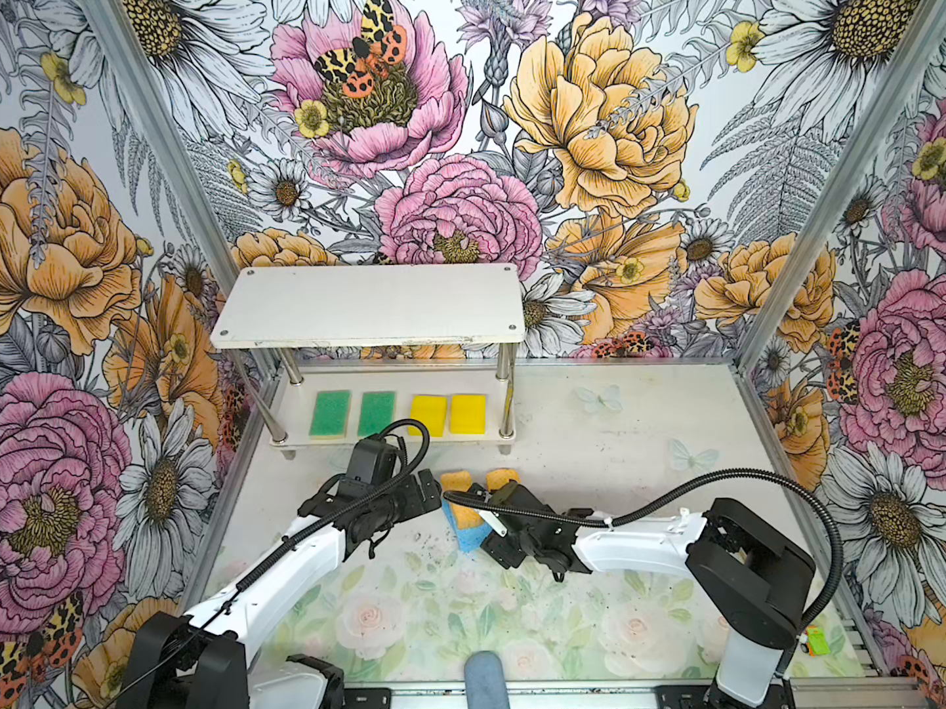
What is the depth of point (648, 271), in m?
1.093
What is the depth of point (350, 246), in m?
1.045
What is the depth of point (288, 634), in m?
0.832
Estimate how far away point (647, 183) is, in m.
0.953
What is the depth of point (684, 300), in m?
1.158
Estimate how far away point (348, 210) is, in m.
0.986
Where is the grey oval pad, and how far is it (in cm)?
(490, 701), 73.6 cm
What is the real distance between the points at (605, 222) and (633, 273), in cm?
14.5
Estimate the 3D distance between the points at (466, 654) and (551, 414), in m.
0.544
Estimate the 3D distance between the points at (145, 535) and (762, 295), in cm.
133.1
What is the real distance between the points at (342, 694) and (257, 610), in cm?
31.2
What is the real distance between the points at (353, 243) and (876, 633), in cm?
121.6
